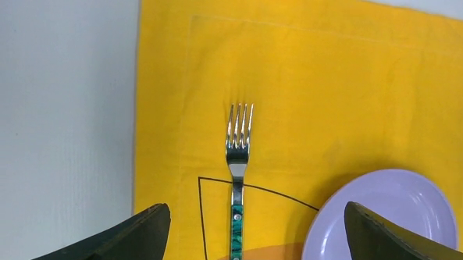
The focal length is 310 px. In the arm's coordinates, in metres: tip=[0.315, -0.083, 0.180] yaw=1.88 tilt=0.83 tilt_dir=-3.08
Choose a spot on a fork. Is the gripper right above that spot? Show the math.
Fork: at (238, 138)
Going straight down, the gripper lands at: (215, 178)
Offset right in the picture ≈ 0.023 m
Offset up in the picture ≈ 0.039 m
Picture right, in the arm's axes = (cos(yaw), sin(yaw)) = (cos(1.88), sin(1.88)) = (-0.304, 0.953)
Picture up, in the arm's axes = (-sin(yaw), cos(yaw)) = (-0.953, -0.304)
Move = offset right · picture right + offset up · picture up = 0.023 · (-0.304, 0.953) + 0.039 · (-0.953, -0.304) = (-0.044, 0.010) m
Target = tip + move = (0.315, -0.083) + (-0.044, 0.010) = (0.271, -0.073) m
Distance to move = √((-0.044)² + 0.010²) = 0.045 m
Lined up (within 0.02 m)? 0.045 ≥ 0.02, so no
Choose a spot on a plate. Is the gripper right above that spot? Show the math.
Plate: at (403, 197)
Going straight down, the gripper lands at: (215, 178)
Offset right in the picture ≈ 0.213 m
Offset up in the picture ≈ -0.027 m
Picture right, in the arm's axes = (cos(yaw), sin(yaw)) = (cos(1.88), sin(1.88)) = (-0.304, 0.953)
Picture up, in the arm's axes = (-sin(yaw), cos(yaw)) = (-0.953, -0.304)
Move = offset right · picture right + offset up · picture up = 0.213 · (-0.304, 0.953) + (-0.027) · (-0.953, -0.304) = (-0.039, 0.211) m
Target = tip + move = (0.315, -0.083) + (-0.039, 0.211) = (0.276, 0.128) m
Distance to move = √((-0.039)² + 0.211²) = 0.215 m
Lined up (within 0.02 m)? 0.215 ≥ 0.02, so no
